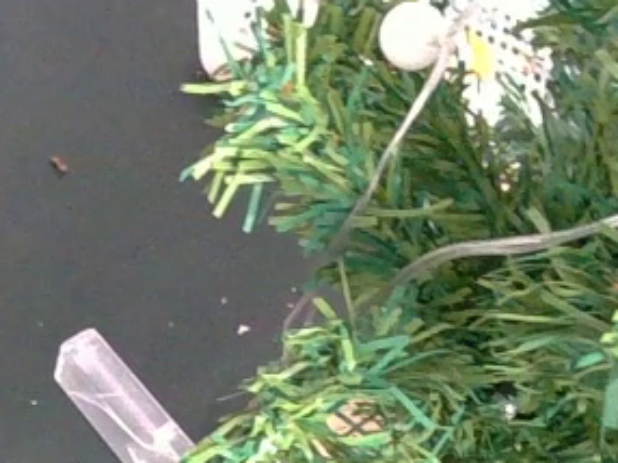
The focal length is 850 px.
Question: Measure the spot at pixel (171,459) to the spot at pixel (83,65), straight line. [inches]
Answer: 9.6 in

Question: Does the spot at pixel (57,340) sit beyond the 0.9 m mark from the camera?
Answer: No

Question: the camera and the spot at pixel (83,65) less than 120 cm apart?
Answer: Yes

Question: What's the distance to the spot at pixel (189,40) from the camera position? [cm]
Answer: 51.8 cm

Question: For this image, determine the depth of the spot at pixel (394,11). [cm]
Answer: 20.8 cm

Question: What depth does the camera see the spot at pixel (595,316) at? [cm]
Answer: 14.6 cm

